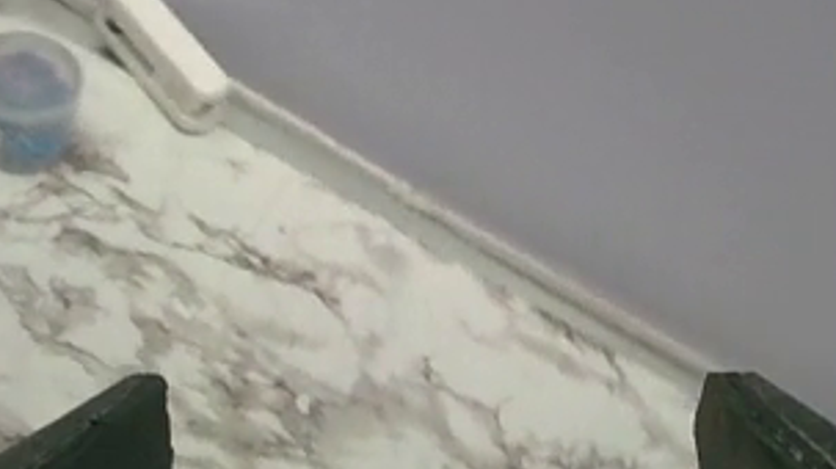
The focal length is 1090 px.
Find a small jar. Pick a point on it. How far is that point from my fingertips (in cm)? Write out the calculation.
Where the fingertips would meet: at (435, 392), depth ≈ 14.9 cm
Small jar: at (23, 75), depth ≈ 58.7 cm
Forward = object depth - fingertip depth = 58.7 - 14.9 = 43.8 cm
Right of the fingertips ≈ -24.4 cm
Down from the fingertips ≈ -11.8 cm
Total distance = √(forward² + right² + down²) = √(43.8² + (-24.4)² + (-11.8)²) = 51.5 cm
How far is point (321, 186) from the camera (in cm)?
69.4
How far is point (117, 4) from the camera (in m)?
0.667
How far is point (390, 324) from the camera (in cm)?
66.1
